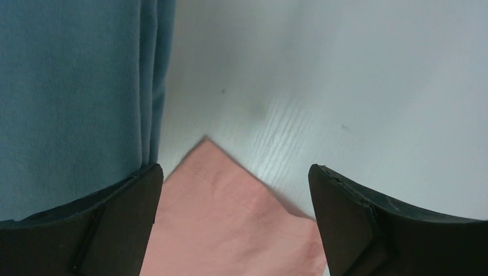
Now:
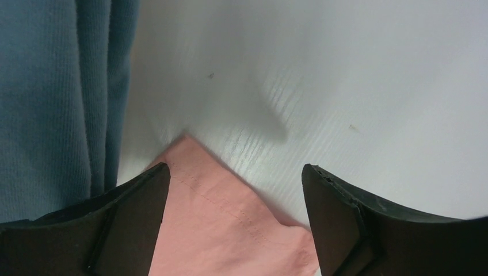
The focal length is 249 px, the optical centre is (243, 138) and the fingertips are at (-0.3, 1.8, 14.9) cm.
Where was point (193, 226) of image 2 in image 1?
[215, 218]
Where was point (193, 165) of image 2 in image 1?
[212, 164]
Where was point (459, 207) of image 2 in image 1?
[463, 206]
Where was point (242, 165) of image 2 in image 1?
[253, 163]
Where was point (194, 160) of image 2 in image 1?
[213, 159]
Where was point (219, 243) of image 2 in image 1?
[237, 235]
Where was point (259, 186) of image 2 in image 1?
[269, 181]
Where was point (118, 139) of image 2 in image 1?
[157, 139]
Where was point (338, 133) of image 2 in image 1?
[332, 132]
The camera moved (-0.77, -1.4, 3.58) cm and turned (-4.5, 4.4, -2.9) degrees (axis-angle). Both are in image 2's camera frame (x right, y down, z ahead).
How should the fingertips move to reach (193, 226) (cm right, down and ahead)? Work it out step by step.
Match in image 1: (215, 218)
Lens distortion: small
With the camera's turn undone = (215, 218) rotated by (4.5, -4.4, 2.9) degrees = (193, 196)
Shift in y = 196 − 226 = -30 px
Pixels from centre = 196 − 138 = 58 px
Depth = (focal length × move down − pixels from centre × move ahead) ÷ shift = (249 × (-1.4) − 58 × 3.58) ÷ (-30) = (-348.6 − 207.64) ÷ (-30) = -556.24 ÷ (-30) = 18.5 cm
Right of the camera = (x − centre x) × depth ÷ focal length = (193 − 243) × 18.5 ÷ 249 = -3.7 cm
Down from the camera = (y − centre y) × depth ÷ focal length = (226 − 138) × 18.5 ÷ 249 = 6.5 cm
From the fingertips = (right, down, depth) − fingertips = (-3.7, 6.5, 18.5) − (-0.3, 1.8, 14.9) = (-3.4, 4.7, 3.6) cm
Between the fingers? no
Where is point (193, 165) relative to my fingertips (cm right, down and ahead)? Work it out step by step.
Match in image 1: (212, 164)
Lens distortion: small
With the camera's turn undone = (212, 164) rotated by (4.5, -4.4, 2.9) degrees = (192, 142)
Shift in y = 142 − 165 = -23 px
Pixels from centre = 142 − 138 = 4 px
Depth = (focal length × move down − pixels from centre × move ahead) ÷ shift = (249 × (-1.4) − 4 × 3.58) ÷ (-23) = (-348.6 − 14.32) ÷ (-23) = -362.92 ÷ (-23) = 15.8 cm
Right of the camera = (x − centre x) × depth ÷ focal length = (193 − 243) × 15.8 ÷ 249 = -3.2 cm
Down from the camera = (y − centre y) × depth ÷ focal length = (165 − 138) × 15.8 ÷ 249 = 1.7 cm
From the fingertips = (right, down, depth) − fingertips = (-3.2, 1.7, 15.8) − (-0.3, 1.8, 14.9) = (-2.9, -0.1, 0.9) cm
Between the fingers? maybe
